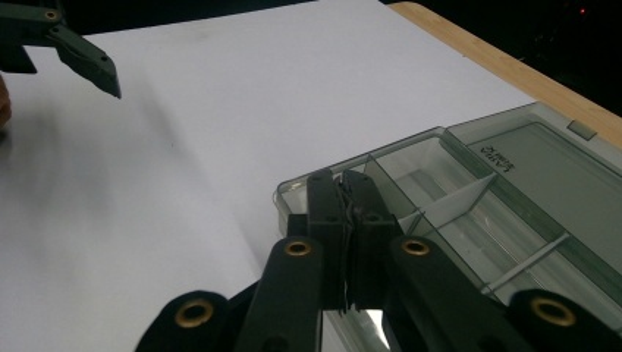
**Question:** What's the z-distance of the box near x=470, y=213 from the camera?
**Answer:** About 224 mm.

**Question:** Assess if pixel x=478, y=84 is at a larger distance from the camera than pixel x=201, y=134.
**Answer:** Yes.

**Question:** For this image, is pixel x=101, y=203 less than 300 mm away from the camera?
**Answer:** Yes.

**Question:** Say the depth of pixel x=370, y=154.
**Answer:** About 198 mm.

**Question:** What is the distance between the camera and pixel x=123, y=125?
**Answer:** About 260 mm.

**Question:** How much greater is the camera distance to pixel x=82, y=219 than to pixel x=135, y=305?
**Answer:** About 31 mm.

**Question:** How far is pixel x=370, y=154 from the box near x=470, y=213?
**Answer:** About 89 mm.

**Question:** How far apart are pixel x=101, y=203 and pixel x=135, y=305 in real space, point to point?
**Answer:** About 79 mm.

